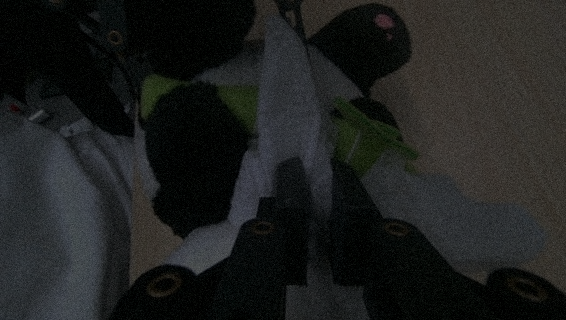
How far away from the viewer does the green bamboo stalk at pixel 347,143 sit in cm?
Around 9.6 centimetres
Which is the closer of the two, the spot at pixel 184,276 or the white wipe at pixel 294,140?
The spot at pixel 184,276
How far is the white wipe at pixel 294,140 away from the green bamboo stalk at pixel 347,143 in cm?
Around 2.1 centimetres
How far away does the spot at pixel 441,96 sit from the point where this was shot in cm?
Around 22.6 centimetres
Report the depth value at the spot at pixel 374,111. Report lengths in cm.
Around 11.1 centimetres
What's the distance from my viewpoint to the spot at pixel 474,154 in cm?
Around 20.5 centimetres
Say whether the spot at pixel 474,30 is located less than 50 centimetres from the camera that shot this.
Yes
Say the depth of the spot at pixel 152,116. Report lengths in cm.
Around 10.0 centimetres
